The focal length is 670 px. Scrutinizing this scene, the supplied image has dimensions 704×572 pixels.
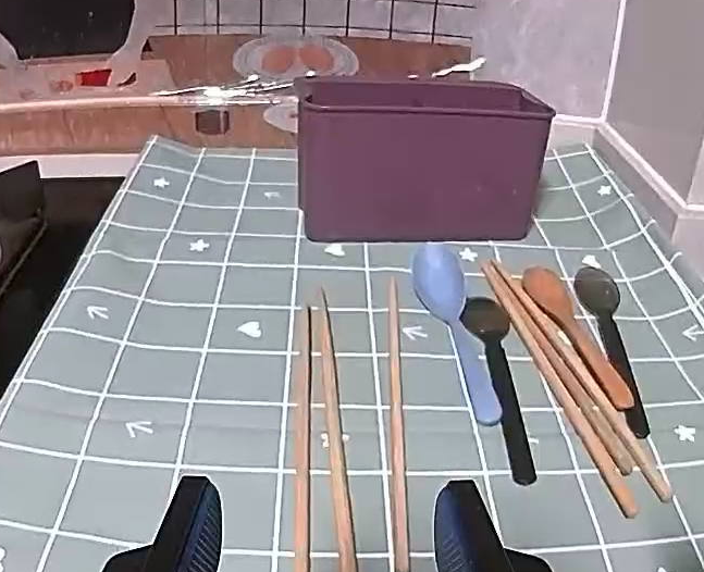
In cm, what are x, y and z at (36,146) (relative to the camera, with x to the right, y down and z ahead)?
(-32.3, -14.7, 62.6)

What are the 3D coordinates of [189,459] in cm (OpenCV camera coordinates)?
(-7.8, 8.4, 31.0)

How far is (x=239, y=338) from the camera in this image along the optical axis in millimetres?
397

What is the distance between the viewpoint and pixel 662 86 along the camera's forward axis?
51.9 cm

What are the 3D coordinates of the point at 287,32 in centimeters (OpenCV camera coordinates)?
(-5.8, -23.9, 59.6)

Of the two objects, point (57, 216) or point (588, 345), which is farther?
point (57, 216)

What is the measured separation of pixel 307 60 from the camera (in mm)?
611

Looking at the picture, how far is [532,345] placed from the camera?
40.0cm

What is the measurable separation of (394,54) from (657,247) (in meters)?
0.299

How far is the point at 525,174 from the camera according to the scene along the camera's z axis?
49.2 cm

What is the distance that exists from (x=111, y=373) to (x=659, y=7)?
0.529 m

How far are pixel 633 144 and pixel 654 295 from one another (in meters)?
0.191

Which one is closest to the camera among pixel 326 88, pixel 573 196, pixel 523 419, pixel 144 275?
pixel 523 419

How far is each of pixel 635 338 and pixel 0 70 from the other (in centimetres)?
62.9

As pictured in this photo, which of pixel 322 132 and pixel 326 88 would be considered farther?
pixel 326 88

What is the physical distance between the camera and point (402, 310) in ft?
1.418

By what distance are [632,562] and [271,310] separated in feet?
0.860

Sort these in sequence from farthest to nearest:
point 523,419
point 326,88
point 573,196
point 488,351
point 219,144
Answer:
point 219,144
point 573,196
point 326,88
point 488,351
point 523,419

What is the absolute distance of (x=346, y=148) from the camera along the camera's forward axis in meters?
0.459

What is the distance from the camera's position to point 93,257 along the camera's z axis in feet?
1.477

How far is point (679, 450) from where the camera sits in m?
0.329

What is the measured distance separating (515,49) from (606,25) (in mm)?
99
